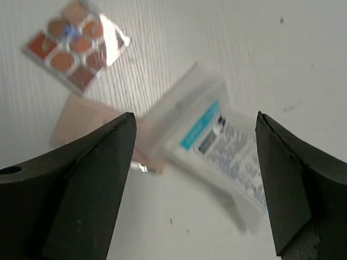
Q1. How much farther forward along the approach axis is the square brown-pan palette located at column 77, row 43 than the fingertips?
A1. 118 mm

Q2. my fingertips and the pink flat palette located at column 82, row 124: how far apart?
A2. 153 mm

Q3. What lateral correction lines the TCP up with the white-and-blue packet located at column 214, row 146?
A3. Right by 13 mm

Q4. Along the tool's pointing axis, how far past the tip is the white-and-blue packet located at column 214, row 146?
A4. 45 mm

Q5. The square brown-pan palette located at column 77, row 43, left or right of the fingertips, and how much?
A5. Left by 115 mm

